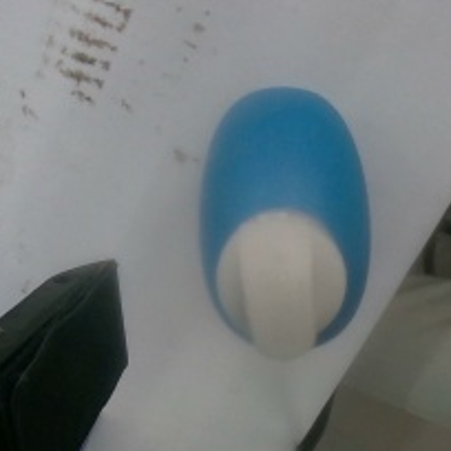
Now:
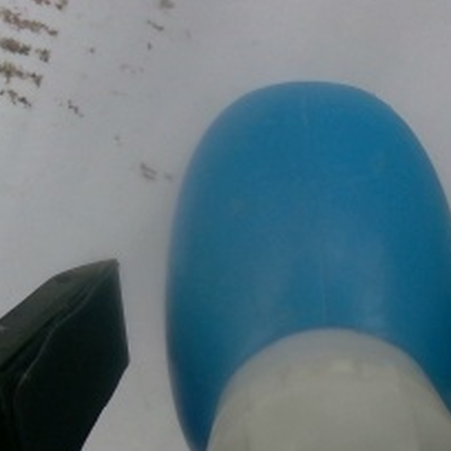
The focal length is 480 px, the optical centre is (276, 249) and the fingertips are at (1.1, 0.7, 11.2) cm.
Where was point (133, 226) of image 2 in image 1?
[167, 198]
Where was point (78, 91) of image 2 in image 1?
[130, 93]
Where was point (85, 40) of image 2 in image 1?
[137, 55]
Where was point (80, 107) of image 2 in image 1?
[131, 104]
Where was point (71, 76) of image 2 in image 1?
[125, 81]
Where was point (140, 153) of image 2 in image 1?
[174, 140]
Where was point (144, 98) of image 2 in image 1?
[180, 98]
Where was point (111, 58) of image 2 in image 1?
[156, 68]
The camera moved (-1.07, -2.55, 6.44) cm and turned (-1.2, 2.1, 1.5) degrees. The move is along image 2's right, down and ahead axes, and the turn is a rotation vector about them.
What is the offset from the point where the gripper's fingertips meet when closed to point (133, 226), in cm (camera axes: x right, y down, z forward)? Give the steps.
Same point in image 1: (167, 198)
Lens distortion: small
Without the rotation = (167, 198) rotated by (1.2, -2.1, -1.5) degrees = (147, 190)
Shift in y = 190 - 226 = -36 px
Pixels from centre = 190 - 249 = -59 px
Depth = (focal length * move down - pixels from centre * move ahead) / shift = (480 * (-2.55) - (-59) * 6.44) / (-36) = (-1224 - (-379.96)) / (-36) = -844.04 / (-36) = 23.4 cm
Right of the camera = (x - centre x) * depth / focal length = (133 - 276) * 23.4 / 480 = -7.0 cm
Down from the camera = (y - centre y) * depth / focal length = (226 - 249) * 23.4 / 480 = -1.1 cm
From the fingertips = (right, down, depth) - fingertips = (-7.0, -1.1, 23.4) - (1.1, 0.7, 11.2) = (-8.1, -1.8, 12.2) cm
Between the fingers? no
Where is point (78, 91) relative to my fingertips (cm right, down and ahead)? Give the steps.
Same point in image 1: (130, 93)
Lens distortion: small
Without the rotation = (130, 93) rotated by (1.2, -2.1, -1.5) degrees = (105, 84)
Shift in x = 105 - 78 = 27 px
Pixels from centre = 105 - 276 = -171 px
Depth = (focal length * move right - pixels from centre * move ahead) / shift = (480 * (-1.07) - (-171) * 6.44) / 27 = (-513.6 - (-1101.24)) / 27 = 587.64 / 27 = 21.8 cm
Right of the camera = (x - centre x) * depth / focal length = (78 - 276) * 21.8 / 480 = -9.0 cm
Down from the camera = (y - centre y) * depth / focal length = (91 - 249) * 21.8 / 480 = -7.2 cm
From the fingertips = (right, down, depth) - fingertips = (-9.0, -7.2, 21.8) - (1.1, 0.7, 11.2) = (-10.1, -7.9, 10.6) cm
Between the fingers? no
